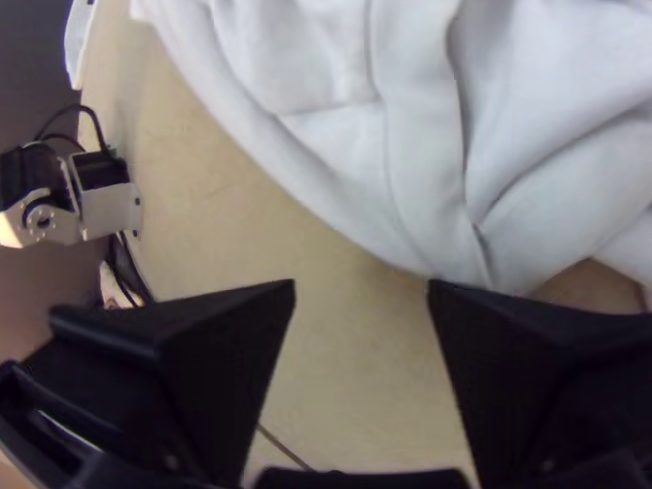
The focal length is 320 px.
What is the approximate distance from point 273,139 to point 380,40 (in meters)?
0.070

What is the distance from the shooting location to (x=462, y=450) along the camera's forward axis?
0.141 m

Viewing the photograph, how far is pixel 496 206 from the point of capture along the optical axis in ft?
0.284

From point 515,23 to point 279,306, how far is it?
4.38 inches

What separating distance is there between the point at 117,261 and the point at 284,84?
320 millimetres

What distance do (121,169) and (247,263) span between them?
0.194 m

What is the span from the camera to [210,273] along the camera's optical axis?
21.6 centimetres

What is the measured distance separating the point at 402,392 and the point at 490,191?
0.372 feet

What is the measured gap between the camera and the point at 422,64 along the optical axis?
0.274 feet

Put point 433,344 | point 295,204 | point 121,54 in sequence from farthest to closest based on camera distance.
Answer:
1. point 121,54
2. point 295,204
3. point 433,344

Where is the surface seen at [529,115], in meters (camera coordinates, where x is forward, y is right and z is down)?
(0.070, 0.055, -0.034)

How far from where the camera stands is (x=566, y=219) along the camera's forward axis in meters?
0.074

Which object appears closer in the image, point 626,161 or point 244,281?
point 626,161

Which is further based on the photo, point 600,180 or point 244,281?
point 244,281

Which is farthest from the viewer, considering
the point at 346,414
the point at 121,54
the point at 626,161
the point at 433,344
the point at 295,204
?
the point at 121,54

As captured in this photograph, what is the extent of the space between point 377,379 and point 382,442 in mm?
58

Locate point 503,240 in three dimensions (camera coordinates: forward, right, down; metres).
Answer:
(0.089, 0.054, 0.000)

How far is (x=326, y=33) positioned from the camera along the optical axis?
105 mm

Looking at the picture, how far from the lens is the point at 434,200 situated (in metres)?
0.098

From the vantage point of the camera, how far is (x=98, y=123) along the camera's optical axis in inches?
10.21

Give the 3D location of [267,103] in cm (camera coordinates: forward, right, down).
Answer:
(13.4, -2.8, -6.2)

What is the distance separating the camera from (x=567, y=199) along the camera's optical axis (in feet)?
0.235

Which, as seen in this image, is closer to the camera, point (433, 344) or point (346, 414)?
point (433, 344)
